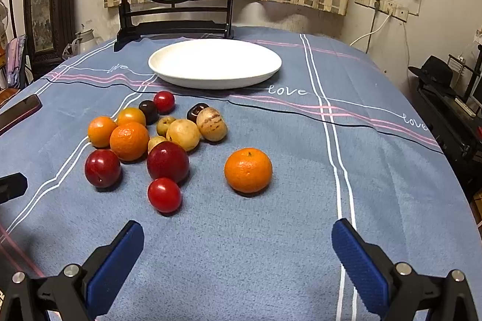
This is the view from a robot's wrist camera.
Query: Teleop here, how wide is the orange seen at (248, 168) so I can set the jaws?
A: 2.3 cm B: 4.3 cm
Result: B
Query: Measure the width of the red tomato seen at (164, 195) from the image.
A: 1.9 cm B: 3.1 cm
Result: B
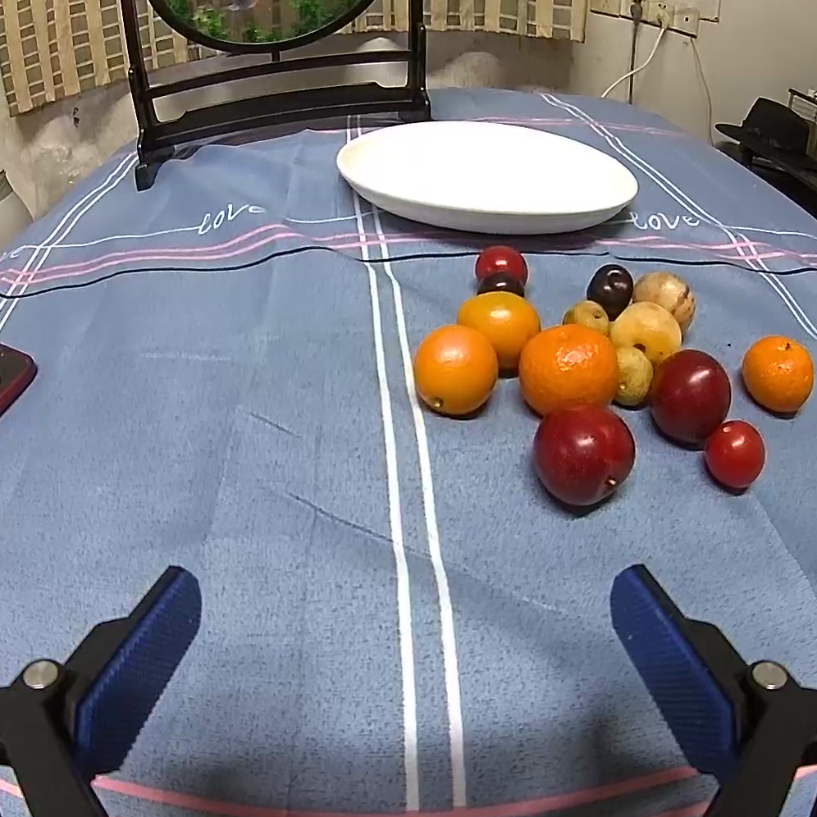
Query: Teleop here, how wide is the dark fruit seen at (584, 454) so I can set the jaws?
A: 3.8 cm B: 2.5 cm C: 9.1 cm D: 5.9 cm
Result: A
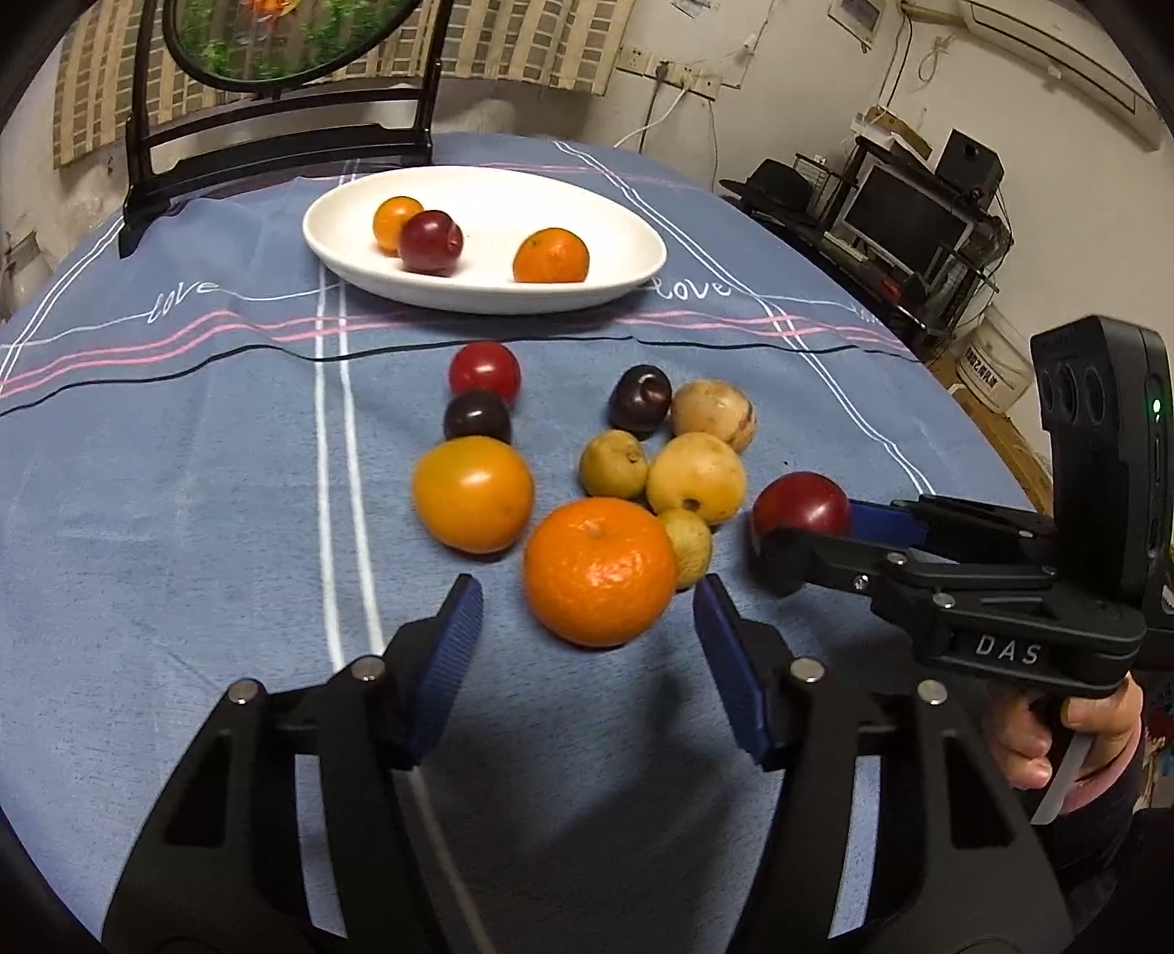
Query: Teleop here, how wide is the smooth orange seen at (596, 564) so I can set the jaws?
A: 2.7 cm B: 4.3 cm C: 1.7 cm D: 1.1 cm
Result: B
